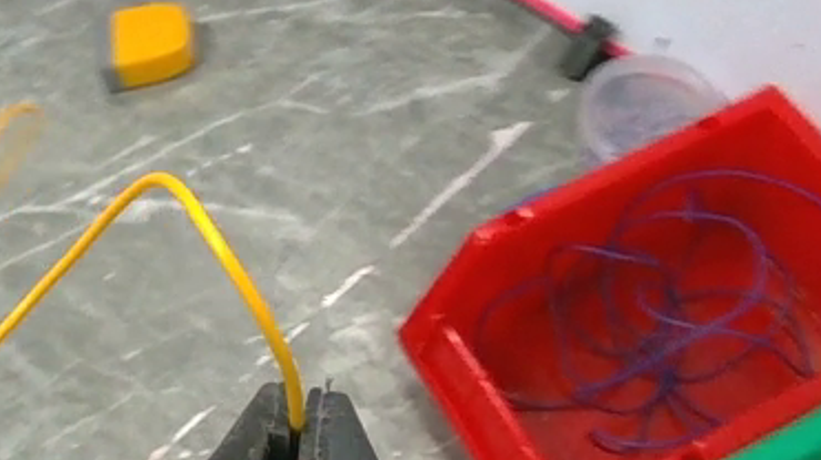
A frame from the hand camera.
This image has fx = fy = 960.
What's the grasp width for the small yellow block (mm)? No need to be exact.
approx. 45 mm
